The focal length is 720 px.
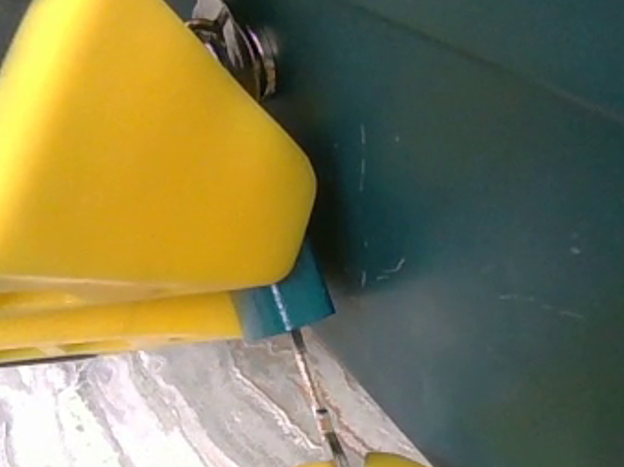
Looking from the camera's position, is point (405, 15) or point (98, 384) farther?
point (98, 384)

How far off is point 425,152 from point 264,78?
32 millimetres

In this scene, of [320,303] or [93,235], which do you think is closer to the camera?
[93,235]

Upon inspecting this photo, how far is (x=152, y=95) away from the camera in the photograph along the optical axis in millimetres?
67

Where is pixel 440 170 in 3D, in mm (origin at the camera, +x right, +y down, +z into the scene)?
(13, -6, 71)

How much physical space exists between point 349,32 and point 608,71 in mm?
33

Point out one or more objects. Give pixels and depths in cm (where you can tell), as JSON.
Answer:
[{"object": "padlock", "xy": [292, 307], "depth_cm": 9.5}, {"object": "thin dark key", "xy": [335, 443]}]

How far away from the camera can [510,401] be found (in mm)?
77

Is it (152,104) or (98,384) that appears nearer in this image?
(152,104)

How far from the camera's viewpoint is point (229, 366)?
18.7cm

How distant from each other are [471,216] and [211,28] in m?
0.05

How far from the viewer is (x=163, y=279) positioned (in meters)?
0.07

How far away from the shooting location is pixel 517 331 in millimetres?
70

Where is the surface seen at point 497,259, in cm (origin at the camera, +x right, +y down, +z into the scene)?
(1.8, 0.2, 6.9)

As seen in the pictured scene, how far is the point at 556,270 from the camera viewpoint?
62 millimetres

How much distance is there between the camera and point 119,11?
63 millimetres

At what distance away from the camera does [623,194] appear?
0.170 feet

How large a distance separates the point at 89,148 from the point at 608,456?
0.178 feet
